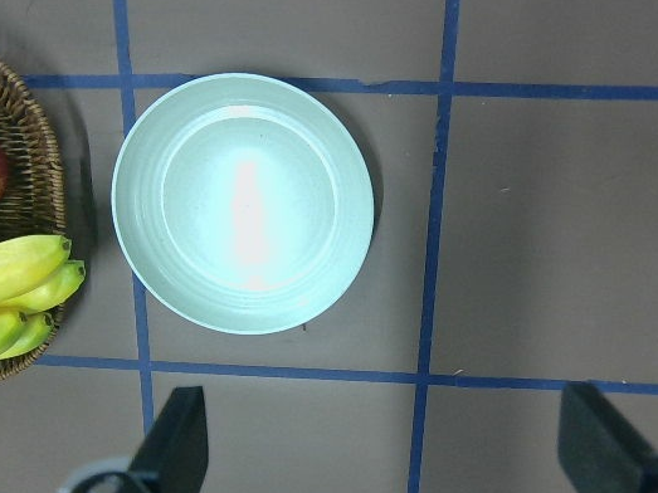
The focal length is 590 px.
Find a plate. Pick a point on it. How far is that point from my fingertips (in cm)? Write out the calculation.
Where the fingertips would meet: pixel (382, 396), depth ≈ 15.9 cm
Plate: pixel (244, 204), depth ≈ 45.7 cm
Ahead = object depth - fingertip depth = 45.7 - 15.9 = 29.8 cm
Right of the fingertips ≈ -8.5 cm
Down from the fingertips ≈ -7.7 cm
Straight-line distance = √(ahead² + right² + down²) = √(29.8² + (-8.5)² + (-7.7)²) = 31.9 cm
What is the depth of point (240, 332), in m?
0.463
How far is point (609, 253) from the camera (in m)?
0.460
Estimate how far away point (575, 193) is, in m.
0.448
